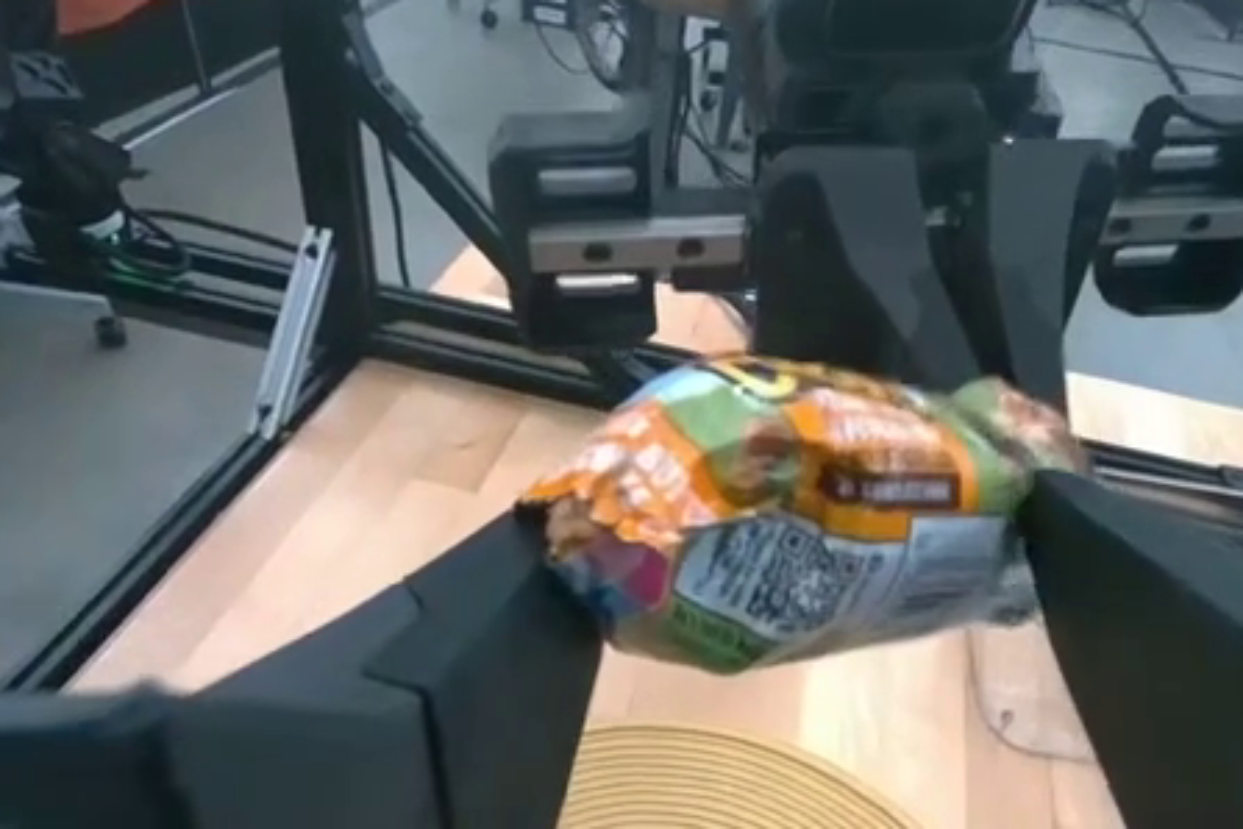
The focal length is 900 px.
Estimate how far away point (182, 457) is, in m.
1.649
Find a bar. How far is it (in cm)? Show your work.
Pixel: (802, 504)
Edges: (752, 358), (813, 655)
Size in the image = sqrt((813 - 752)**2 + (655 - 358)**2) = 303 px
Actual size ~ 3.5 cm
Depth = focal length * actual size / size in the image = 900 * 3.5 / 303 = 10.4 cm
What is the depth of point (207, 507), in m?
0.558
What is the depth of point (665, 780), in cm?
45.7
